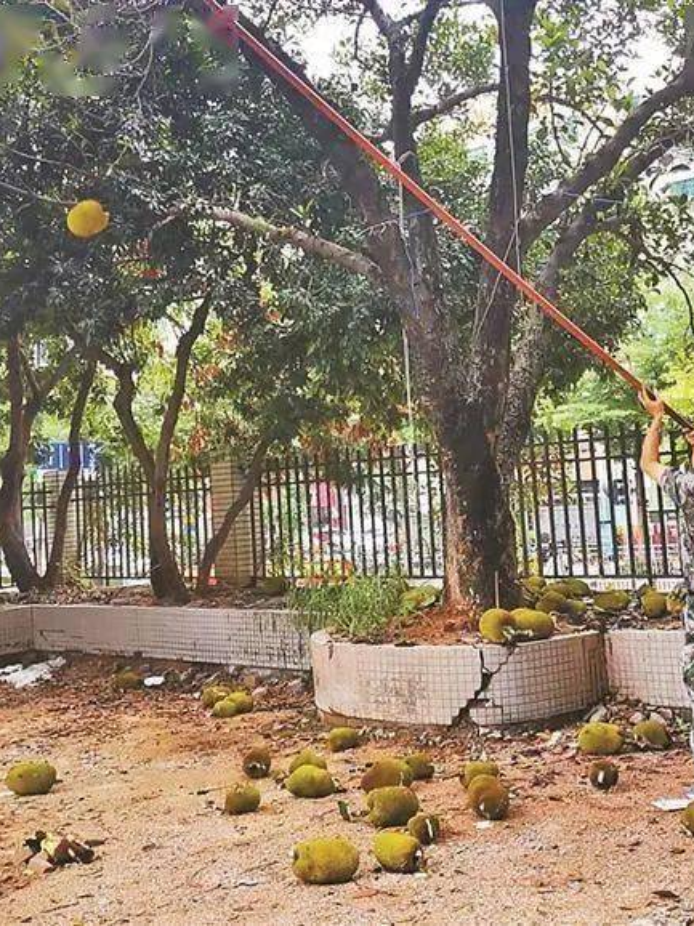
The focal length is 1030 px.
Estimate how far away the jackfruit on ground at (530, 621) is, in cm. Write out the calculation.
Edge pixels: (511, 620), (555, 626)
Physical span ≈ 29.0 cm
Span in pixels = √((555 - 511)² + (626 - 620)²) = 44 px
Distance from the camera = focal length · physical span / span in pixels = 1030 · 29.0 / 44 = 678.9 cm
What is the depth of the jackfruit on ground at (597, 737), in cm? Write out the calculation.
Edge pixels: (576, 739), (624, 739)
Physical span ≈ 26.7 cm
Span in pixels = 624 - 576 = 48 px
Distance from the camera = focal length · physical span / span in pixels = 1030 · 26.7 / 48 = 572.9 cm
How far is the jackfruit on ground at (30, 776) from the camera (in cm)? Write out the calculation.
Edge pixels: (4, 779), (57, 779)
Physical span ≈ 30.2 cm
Span in pixels = 57 - 4 = 53 px
Distance from the camera = focal length · physical span / span in pixels = 1030 · 30.2 / 53 = 586.9 cm
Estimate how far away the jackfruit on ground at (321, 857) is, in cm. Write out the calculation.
Edge pixels: (291, 860), (360, 860)
Physical span ≈ 26.5 cm
Span in pixels = 360 - 291 = 69 px
Distance from the camera = focal length · physical span / span in pixels = 1030 · 26.5 / 69 = 395.6 cm
